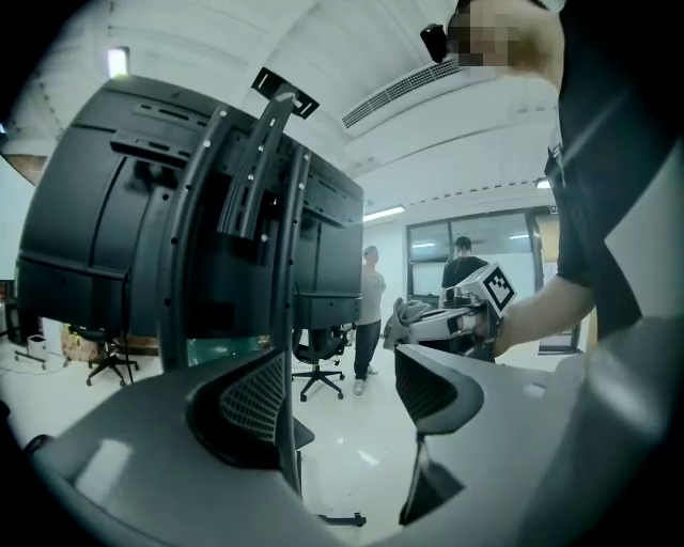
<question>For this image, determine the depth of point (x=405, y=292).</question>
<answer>Its depth is about 342.1 centimetres.</answer>
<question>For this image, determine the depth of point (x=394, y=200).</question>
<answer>Its depth is about 318.0 centimetres.</answer>
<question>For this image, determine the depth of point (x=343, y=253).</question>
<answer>Its depth is about 66.3 centimetres.</answer>
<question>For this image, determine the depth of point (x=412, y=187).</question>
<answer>Its depth is about 265.7 centimetres.</answer>
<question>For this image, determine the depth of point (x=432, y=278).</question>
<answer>Its depth is about 326.7 centimetres.</answer>
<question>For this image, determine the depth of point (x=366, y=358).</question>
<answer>Its depth is about 173.3 centimetres.</answer>
